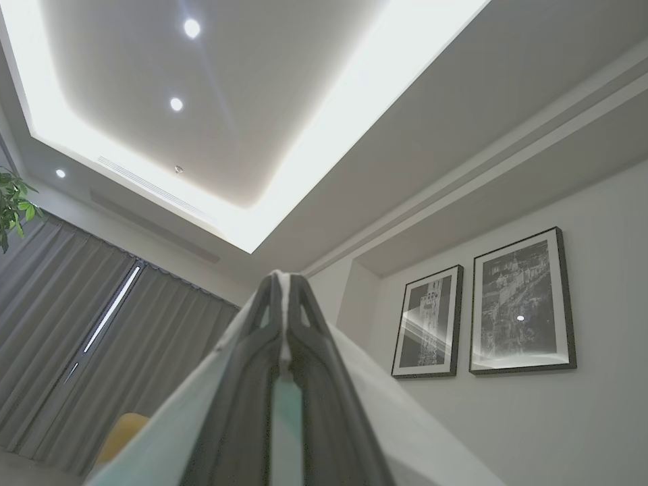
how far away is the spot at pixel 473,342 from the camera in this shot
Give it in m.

1.57 m

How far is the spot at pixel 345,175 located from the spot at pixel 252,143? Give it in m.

0.71 m

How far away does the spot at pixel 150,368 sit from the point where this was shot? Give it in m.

3.09 m

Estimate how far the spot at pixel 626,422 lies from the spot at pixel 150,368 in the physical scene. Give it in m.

3.45 m

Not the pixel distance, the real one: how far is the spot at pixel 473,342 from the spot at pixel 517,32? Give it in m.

1.32 m

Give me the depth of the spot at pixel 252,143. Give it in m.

2.34 m

